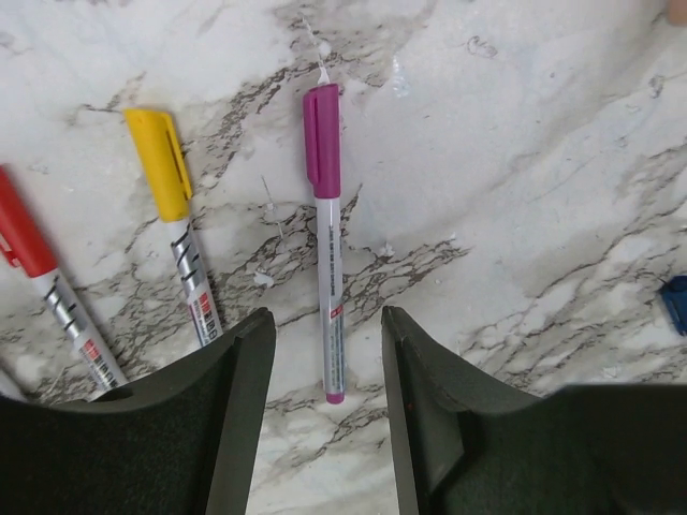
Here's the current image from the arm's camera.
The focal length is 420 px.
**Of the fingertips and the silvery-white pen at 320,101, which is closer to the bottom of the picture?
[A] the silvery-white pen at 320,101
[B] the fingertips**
B

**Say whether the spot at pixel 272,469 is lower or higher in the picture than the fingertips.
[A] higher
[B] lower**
B

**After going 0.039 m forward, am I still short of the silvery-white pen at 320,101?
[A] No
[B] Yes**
B

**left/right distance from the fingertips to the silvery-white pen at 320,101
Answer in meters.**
Left 0.002 m

